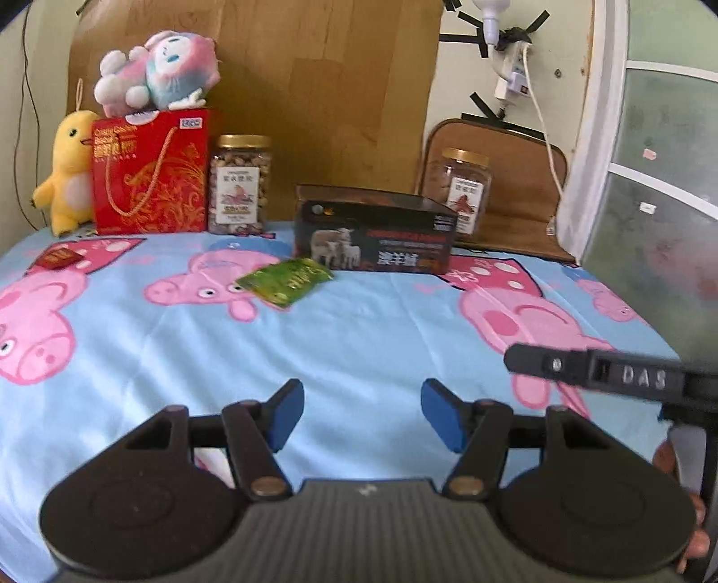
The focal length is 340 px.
What distance separates the black box located at (375, 238) from the camera? No need to be exact.
Answer: approx. 384 mm
How far is it from the red gift bag located at (151, 175) over to the blue pig-print sheet located at (359, 341)? No need to be exact.
Answer: approx. 405 mm
ok so the spot at pixel (237, 472) and the red gift bag located at (151, 175), which one is further away from the camera in this shot
Answer: the red gift bag located at (151, 175)
How much distance lies between the green snack packet located at (285, 280) and the nut jar located at (240, 186), point to point? No need to be exact.
Answer: approx. 204 mm
Figure out whether the blue pig-print sheet located at (359, 341) or the nut jar located at (240, 186) is nearer the camera.
Answer: the blue pig-print sheet
